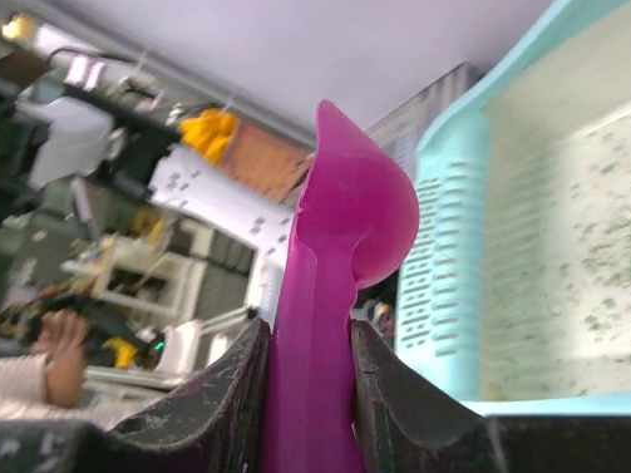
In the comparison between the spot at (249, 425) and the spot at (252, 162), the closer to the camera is the spot at (249, 425).
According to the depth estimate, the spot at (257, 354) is 114 mm from the camera.
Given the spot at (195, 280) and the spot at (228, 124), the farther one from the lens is the spot at (195, 280).
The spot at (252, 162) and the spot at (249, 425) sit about 873 mm from each other.
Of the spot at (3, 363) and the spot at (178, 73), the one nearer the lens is the spot at (178, 73).
